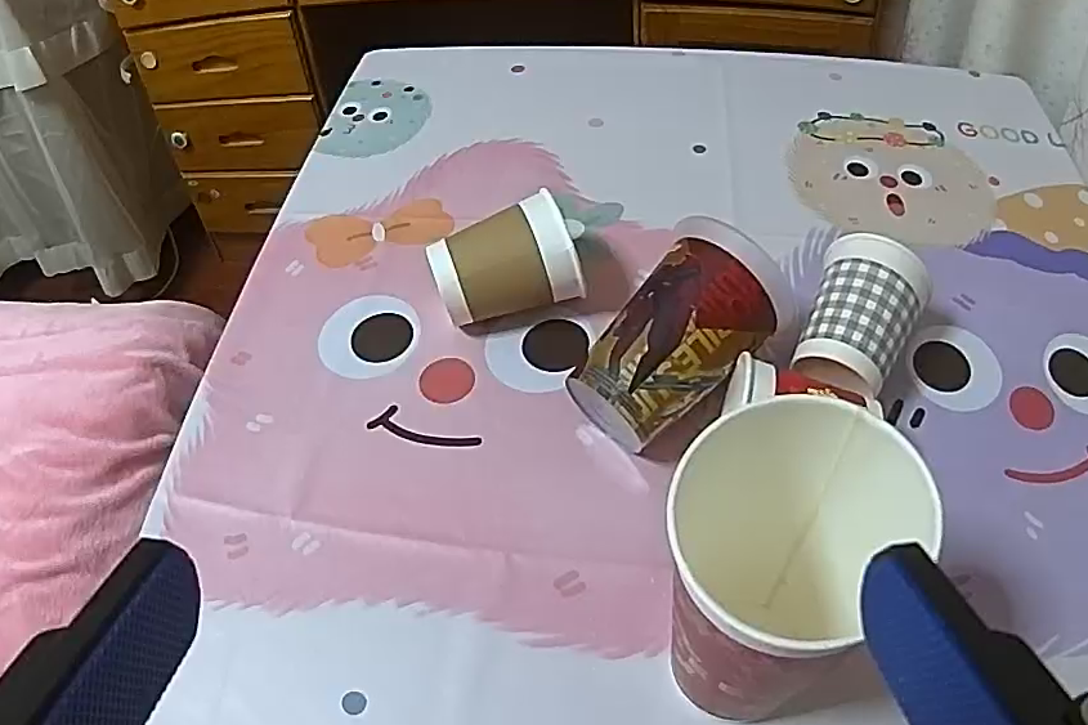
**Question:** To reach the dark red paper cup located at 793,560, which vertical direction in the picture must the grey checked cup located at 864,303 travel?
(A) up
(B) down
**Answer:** B

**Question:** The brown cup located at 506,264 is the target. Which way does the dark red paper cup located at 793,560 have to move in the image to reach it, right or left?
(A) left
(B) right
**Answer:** A

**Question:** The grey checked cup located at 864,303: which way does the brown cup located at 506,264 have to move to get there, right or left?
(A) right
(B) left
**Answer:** A

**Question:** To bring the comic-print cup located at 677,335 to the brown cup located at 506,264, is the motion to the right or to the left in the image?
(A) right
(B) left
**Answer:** B

